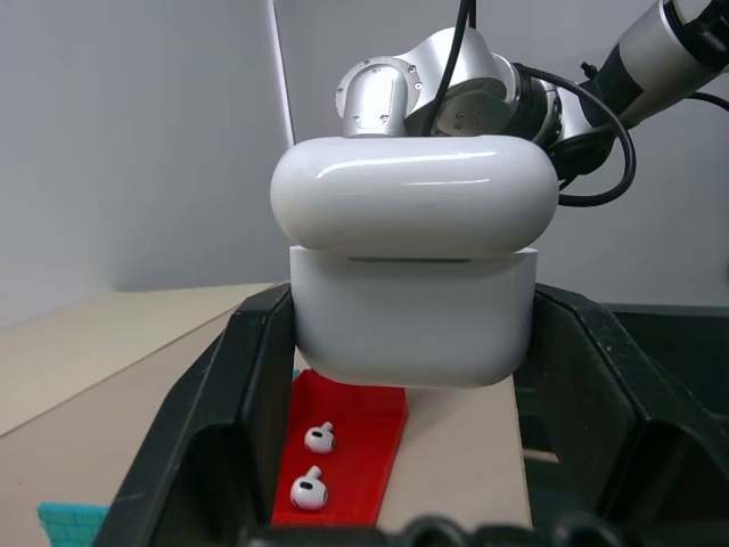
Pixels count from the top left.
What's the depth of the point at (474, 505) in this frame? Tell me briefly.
It's roughly 203 millimetres from the lens.
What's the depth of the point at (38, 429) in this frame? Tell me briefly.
It's roughly 344 millimetres from the lens.
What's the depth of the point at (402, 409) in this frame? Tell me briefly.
It's roughly 290 millimetres from the lens.
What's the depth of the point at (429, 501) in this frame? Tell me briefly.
It's roughly 210 millimetres from the lens.
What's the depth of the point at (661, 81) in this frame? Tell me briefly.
It's roughly 285 millimetres from the lens.
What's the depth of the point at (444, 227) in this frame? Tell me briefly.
It's roughly 73 millimetres from the lens.
